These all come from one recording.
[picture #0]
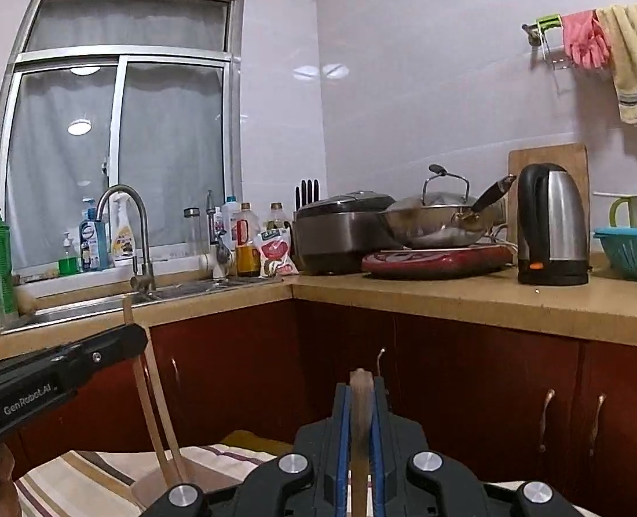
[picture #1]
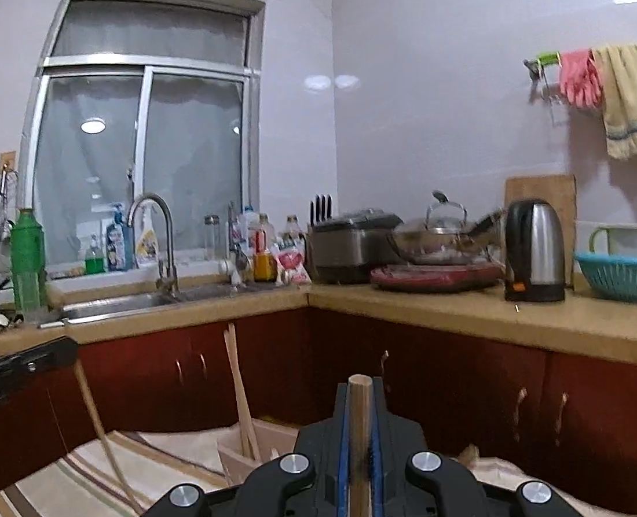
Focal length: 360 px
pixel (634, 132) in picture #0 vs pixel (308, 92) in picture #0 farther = Pixel (308, 92) in picture #0.
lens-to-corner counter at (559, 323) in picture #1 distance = 48.5 cm.
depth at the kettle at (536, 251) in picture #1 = 65.0 cm.
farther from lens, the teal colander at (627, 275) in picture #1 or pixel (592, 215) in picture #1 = Pixel (592, 215) in picture #1.
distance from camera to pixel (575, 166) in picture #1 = 87.6 cm.
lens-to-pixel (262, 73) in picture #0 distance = 156.5 cm.
